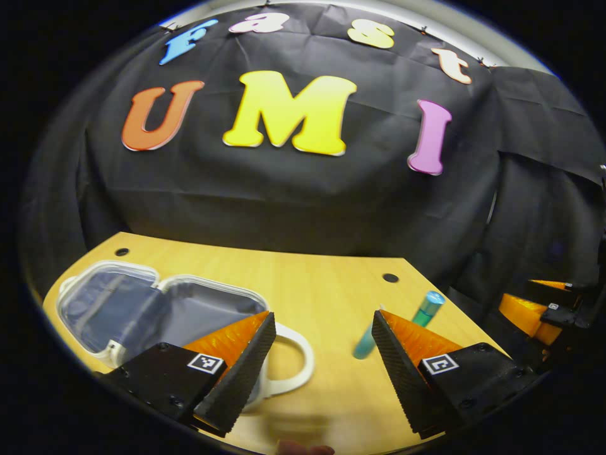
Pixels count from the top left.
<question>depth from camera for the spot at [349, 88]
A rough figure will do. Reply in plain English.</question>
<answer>The depth of the spot at [349, 88] is 0.44 metres.</answer>
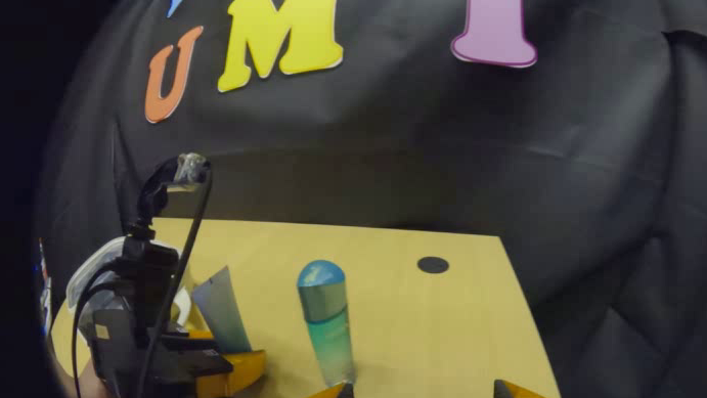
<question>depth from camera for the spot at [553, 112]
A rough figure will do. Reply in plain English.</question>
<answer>The depth of the spot at [553, 112] is 0.62 metres.</answer>
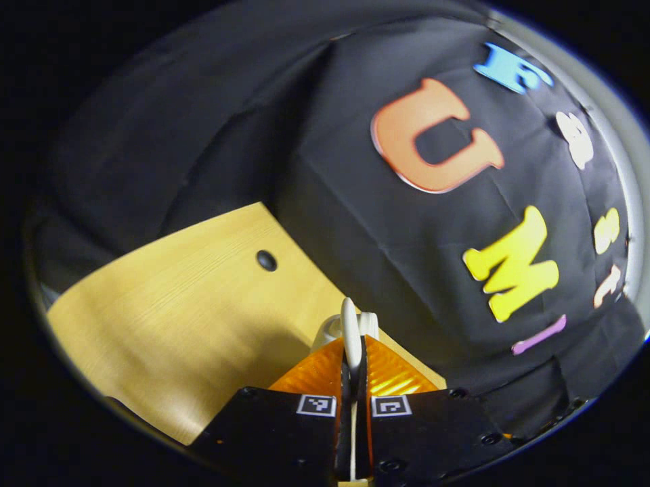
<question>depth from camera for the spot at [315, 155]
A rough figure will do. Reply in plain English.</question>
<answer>The depth of the spot at [315, 155] is 0.46 metres.</answer>
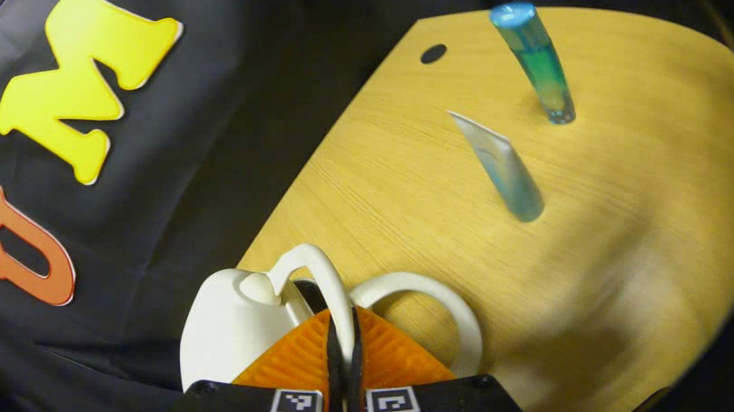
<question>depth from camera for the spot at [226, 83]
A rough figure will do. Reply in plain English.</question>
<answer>The depth of the spot at [226, 83] is 0.37 metres.</answer>
